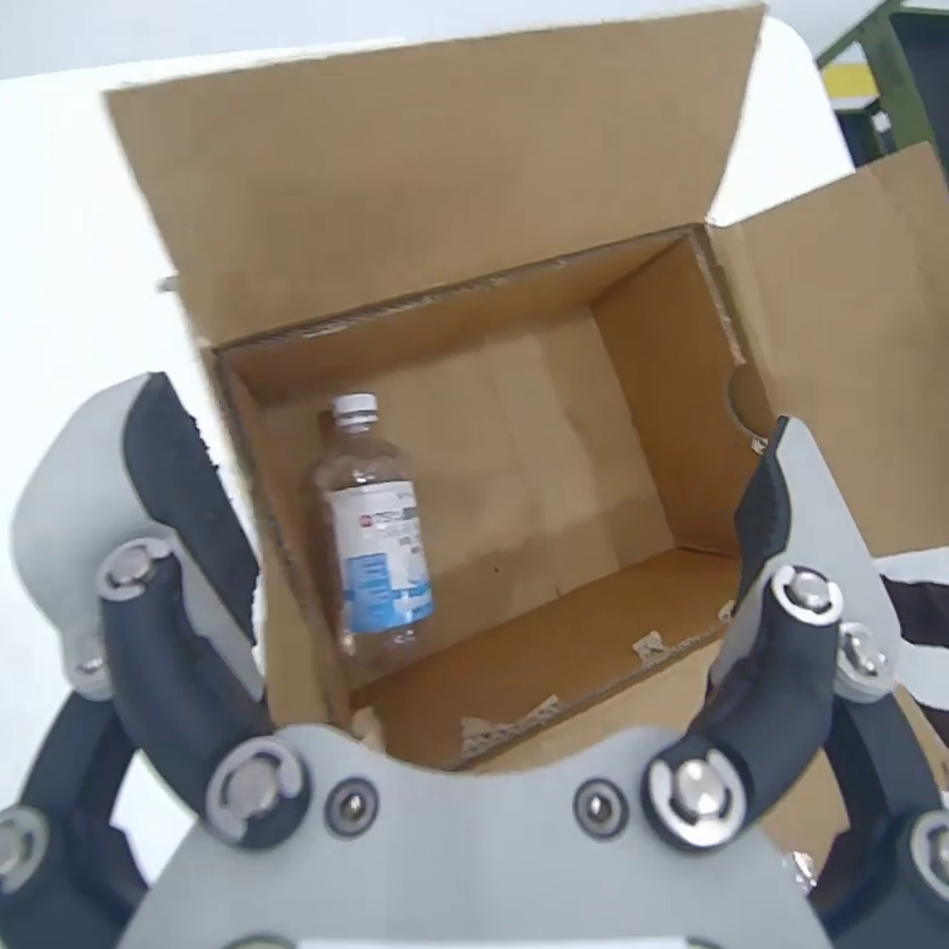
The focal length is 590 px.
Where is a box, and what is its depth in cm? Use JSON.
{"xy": [473, 234], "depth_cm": 30.0}
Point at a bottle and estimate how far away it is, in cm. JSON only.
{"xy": [364, 485], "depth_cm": 38.5}
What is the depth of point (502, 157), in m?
0.272
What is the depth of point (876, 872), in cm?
6.5
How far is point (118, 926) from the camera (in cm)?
6.2
